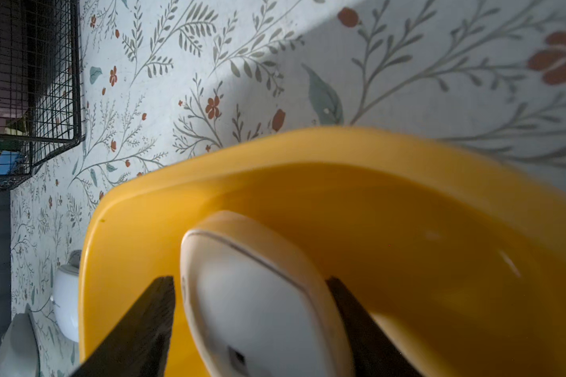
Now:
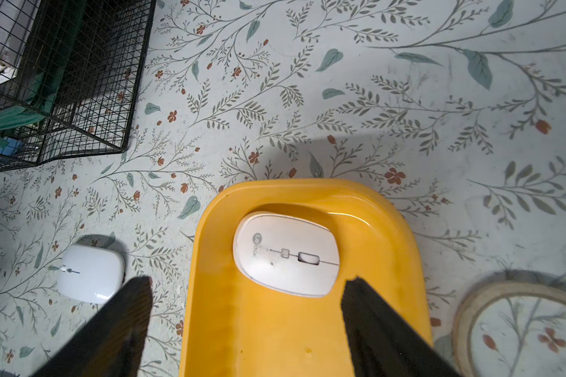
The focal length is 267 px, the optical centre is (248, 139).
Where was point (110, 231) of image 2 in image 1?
hidden
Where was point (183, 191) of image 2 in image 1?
hidden
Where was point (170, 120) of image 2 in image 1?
[112, 82]
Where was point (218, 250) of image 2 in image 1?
hidden
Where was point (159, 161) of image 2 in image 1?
[112, 146]
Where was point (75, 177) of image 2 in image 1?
[57, 182]
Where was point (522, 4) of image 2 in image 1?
out of view
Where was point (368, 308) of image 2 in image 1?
on the gripper
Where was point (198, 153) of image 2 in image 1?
[146, 122]
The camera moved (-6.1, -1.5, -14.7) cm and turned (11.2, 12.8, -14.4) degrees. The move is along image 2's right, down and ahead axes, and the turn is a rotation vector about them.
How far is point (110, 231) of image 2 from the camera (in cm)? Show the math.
Same point in image 1: hidden, so can't triangulate
Depth ≈ 35.7 cm
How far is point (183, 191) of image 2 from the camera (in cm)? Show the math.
Same point in image 1: hidden, so can't triangulate
Depth ≈ 32.7 cm
